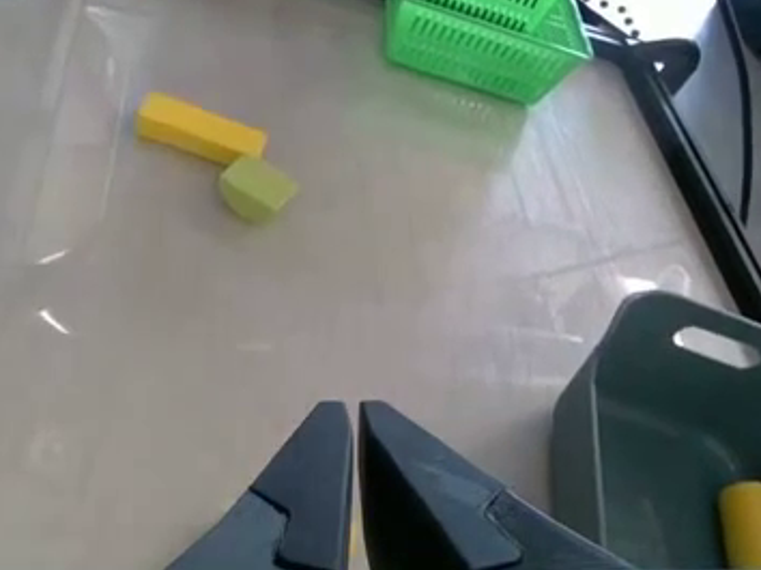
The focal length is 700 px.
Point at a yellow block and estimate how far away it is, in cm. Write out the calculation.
Location: (179, 123)
Opposite edges: (141, 111), (261, 152)
Span in the image = √((261 − 141)² + (152 − 111)²) = 127 px
Real span ≈ 7.0 cm
Distance = focal length × real span / span in the image = 700 × 7.0 / 127 = 38.6 cm
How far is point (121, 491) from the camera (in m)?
0.281
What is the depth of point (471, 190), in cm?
45.9
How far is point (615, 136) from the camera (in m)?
0.554
